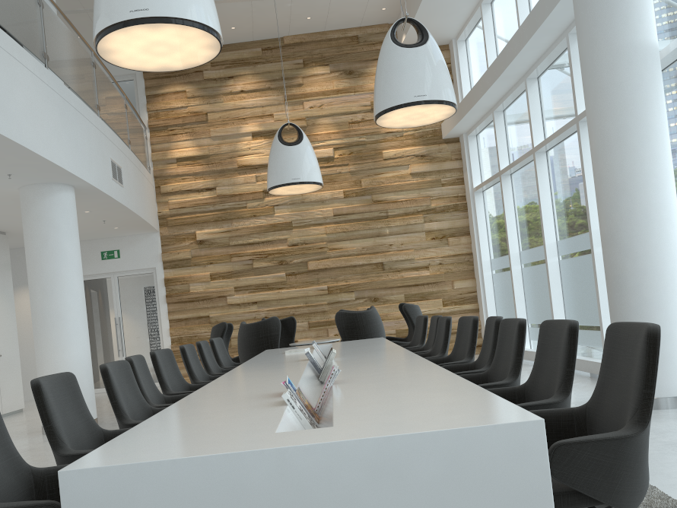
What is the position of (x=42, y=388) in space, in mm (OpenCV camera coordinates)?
(-1390, 629, 3109)

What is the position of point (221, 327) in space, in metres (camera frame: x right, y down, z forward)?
(-1.77, 1.11, 10.14)

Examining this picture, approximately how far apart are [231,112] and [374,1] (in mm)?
3474

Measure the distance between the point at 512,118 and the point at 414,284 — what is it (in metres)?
3.70

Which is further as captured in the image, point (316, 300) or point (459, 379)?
point (316, 300)

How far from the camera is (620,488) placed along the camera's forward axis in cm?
227

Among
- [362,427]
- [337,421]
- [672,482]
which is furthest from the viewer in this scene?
[672,482]

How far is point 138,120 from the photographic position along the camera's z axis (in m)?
12.8

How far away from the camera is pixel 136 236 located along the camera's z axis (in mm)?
13548

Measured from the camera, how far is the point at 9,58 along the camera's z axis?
6.69 metres

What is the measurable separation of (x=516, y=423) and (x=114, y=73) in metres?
13.5

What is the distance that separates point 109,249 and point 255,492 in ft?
40.5

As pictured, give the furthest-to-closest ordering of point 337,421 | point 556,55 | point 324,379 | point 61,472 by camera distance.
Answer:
1. point 556,55
2. point 324,379
3. point 337,421
4. point 61,472

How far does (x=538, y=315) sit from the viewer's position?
10.8 metres

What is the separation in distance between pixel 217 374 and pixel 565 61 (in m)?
6.05

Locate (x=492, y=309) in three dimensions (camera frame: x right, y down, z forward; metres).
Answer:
(2.95, 1.06, 12.92)

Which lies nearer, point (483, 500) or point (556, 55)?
point (483, 500)

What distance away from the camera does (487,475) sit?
6.66 feet

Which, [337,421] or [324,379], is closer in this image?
[337,421]

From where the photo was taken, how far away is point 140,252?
1352 centimetres

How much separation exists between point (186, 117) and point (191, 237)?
7.91 ft

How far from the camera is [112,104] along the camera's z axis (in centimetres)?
1064

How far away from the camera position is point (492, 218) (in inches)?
499
